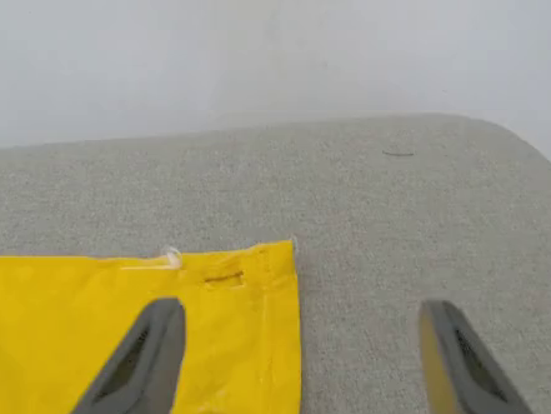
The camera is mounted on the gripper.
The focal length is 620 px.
Need depth of the spot at pixel 294,113 from the camera. Use m.
It's roughly 0.594 metres from the lens.
Need depth of the spot at pixel 83,347 from the camera. Use m.
I'd say 0.263 metres.
How far off is the spot at pixel 470,290 from whoever took this picture, in m?
The camera is 0.299 metres from the spot at pixel 470,290.
Estimate the true distance between the spot at pixel 470,290 and the spot at pixel 345,282. Use m.
Estimated: 0.062 metres.
depth from camera for the spot at pixel 361,393
Use m.
Roughly 0.248 metres from the viewpoint.
Let me know the depth of the spot at pixel 285,54. Use m.
Somewhere near 0.561 metres.
Work out which of the spot at pixel 345,282 and the spot at pixel 476,388 is closer to the camera.
The spot at pixel 476,388 is closer.
Give an estimate of the distance between the spot at pixel 285,54 and the spot at pixel 361,393. Use m.
Straight line: 0.380 metres.
